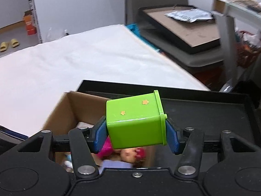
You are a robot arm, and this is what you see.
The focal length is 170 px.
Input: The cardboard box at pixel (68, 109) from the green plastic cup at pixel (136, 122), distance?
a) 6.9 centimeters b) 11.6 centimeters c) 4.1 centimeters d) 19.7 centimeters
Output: d
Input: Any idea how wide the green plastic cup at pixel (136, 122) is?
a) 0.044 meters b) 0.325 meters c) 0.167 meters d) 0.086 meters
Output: a
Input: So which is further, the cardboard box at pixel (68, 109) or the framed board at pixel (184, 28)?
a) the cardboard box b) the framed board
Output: b
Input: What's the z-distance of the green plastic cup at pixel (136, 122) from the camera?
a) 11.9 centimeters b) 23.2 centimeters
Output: a
